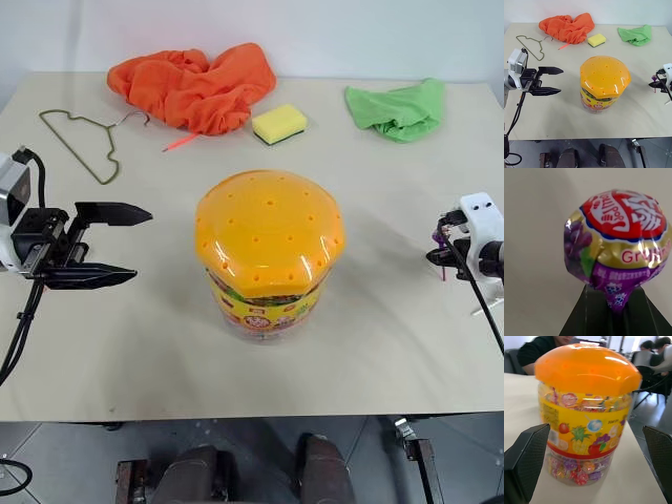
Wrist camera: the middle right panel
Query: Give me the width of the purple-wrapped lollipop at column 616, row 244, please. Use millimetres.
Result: roughly 33mm
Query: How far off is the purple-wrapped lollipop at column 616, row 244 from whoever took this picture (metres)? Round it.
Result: roughly 0.06m
